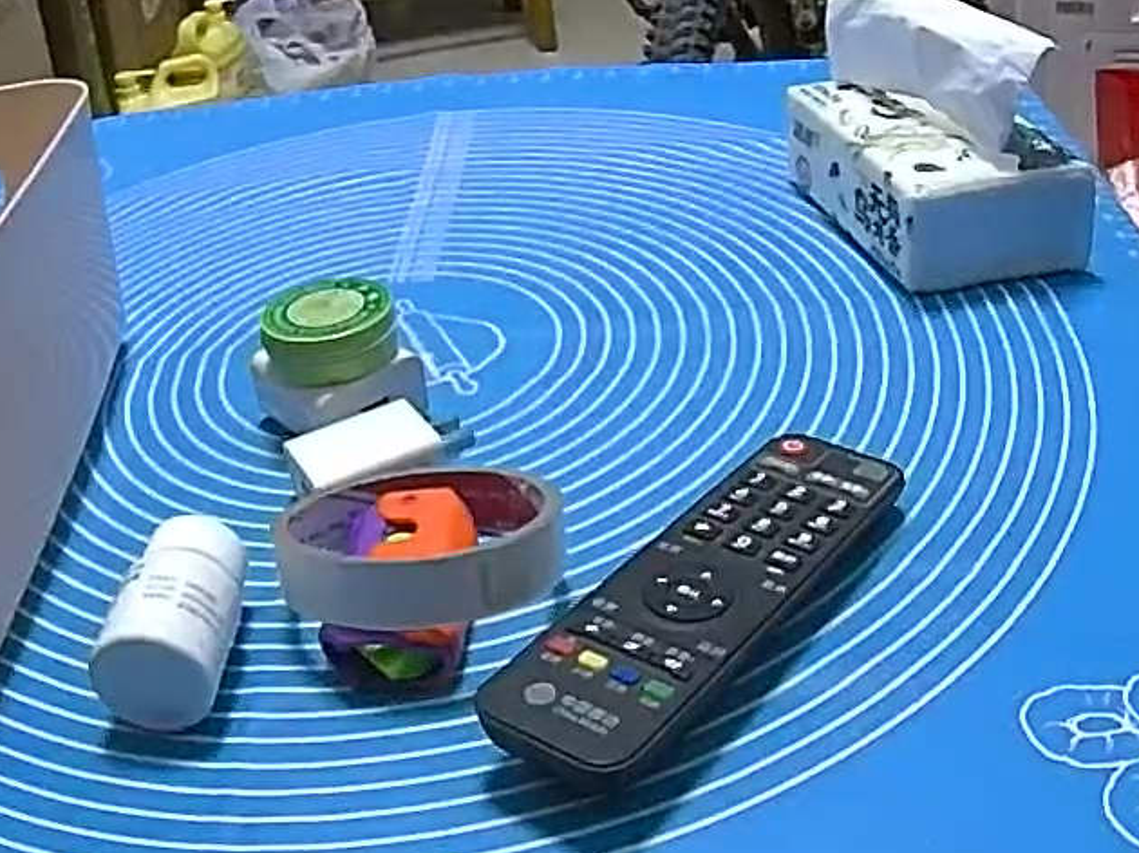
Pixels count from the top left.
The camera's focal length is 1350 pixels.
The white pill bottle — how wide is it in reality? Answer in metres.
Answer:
0.037 m
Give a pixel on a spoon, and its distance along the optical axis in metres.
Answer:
Can't see any spoon
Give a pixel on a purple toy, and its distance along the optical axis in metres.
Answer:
(393,662), 0.373 m
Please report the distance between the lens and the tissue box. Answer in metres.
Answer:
0.503 m
